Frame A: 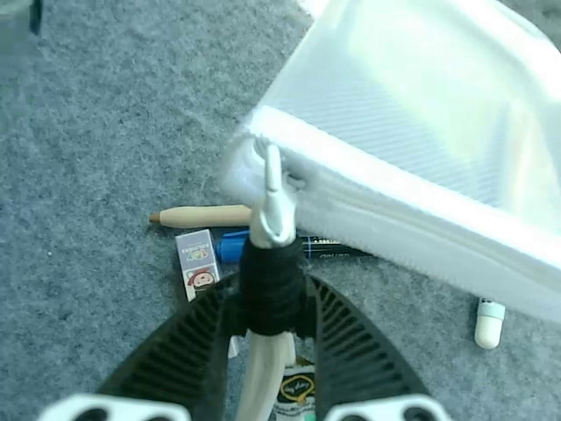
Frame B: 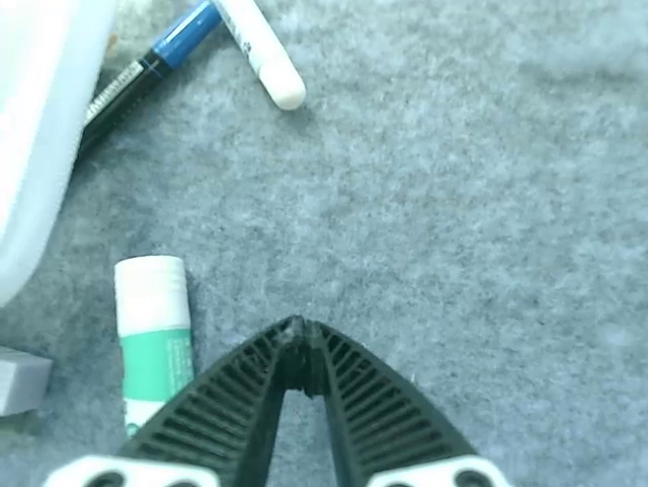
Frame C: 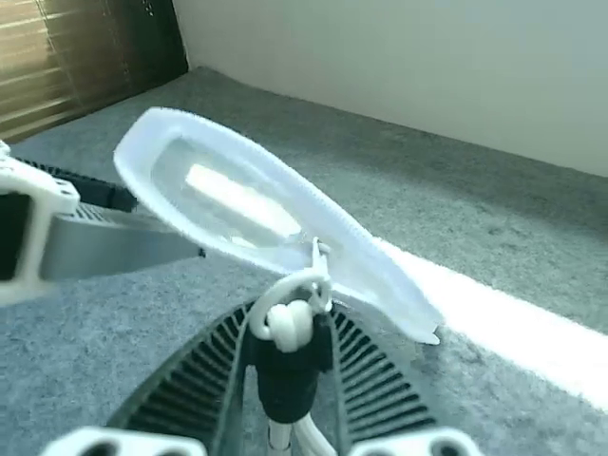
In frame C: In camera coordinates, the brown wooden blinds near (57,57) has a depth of 633 millimetres.
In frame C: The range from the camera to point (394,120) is 545 millimetres.
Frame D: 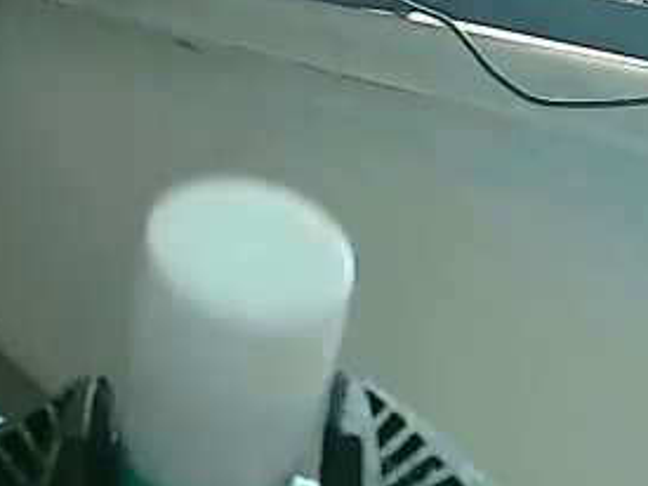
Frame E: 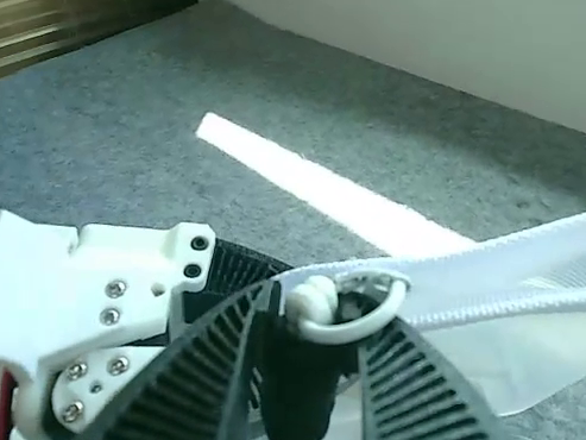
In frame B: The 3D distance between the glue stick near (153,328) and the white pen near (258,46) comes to 92 millimetres.
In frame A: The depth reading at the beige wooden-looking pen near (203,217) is 196 millimetres.
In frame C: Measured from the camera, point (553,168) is 445 millimetres away.
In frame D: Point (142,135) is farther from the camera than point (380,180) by 89 millimetres.
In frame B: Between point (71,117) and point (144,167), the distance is 32 millimetres.
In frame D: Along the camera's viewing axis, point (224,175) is 561 millimetres out.
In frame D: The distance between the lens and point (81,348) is 635 millimetres.
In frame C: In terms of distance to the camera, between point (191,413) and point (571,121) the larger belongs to point (571,121).
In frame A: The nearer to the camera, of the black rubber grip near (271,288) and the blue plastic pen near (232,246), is the black rubber grip.
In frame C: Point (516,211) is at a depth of 396 millimetres.
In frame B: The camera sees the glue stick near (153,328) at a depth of 130 millimetres.
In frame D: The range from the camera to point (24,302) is 666 millimetres.
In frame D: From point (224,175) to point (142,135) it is 66 millimetres.
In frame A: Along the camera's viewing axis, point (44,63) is 217 millimetres out.
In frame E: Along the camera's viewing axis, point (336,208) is 456 millimetres out.
